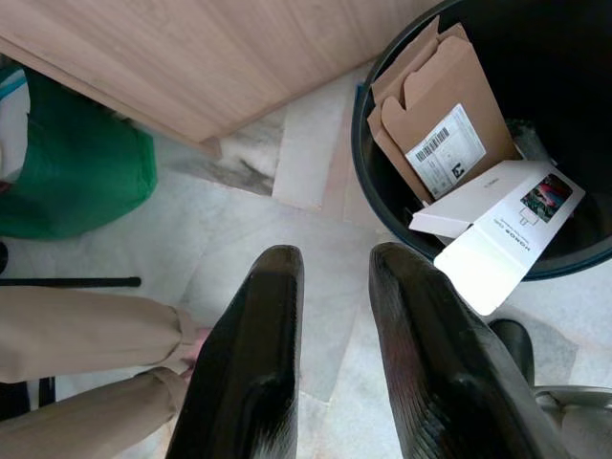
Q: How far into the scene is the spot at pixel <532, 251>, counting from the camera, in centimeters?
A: Maybe 35.9 cm.
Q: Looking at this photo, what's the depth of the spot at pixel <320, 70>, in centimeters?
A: 65.3 cm or so.
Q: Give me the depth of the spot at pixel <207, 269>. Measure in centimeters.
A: That's 83.2 cm.
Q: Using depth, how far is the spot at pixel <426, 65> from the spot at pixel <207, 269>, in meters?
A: 0.599 m or so.
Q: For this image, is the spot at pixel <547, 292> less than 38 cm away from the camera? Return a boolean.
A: false
